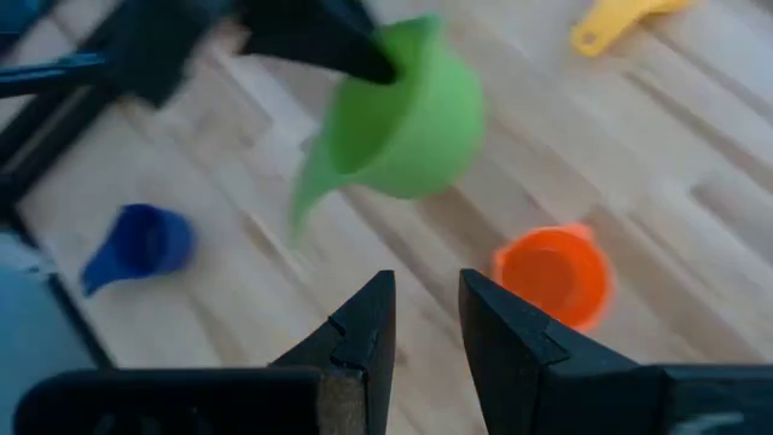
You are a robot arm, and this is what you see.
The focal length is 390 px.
### Which way along the left-right axis of the frame is the hand from the orange cup near <551, 266>?
Options: left | right
left

### The orange cup near <551, 266> stays where it is. Does the green plastic measuring cup near <395, 145> need to be moved left or right to reach it?
Options: right | left
right

### which direction in depth does the green plastic measuring cup near <395, 145> travel to get to the orange cup near <551, 266>: farther from the camera or closer to it?
Options: farther | closer
farther

### Which way in the image, up or down, should the robot move the green plastic measuring cup near <395, 145> to put it at the orange cup near <551, 266>?
Options: up | down
down

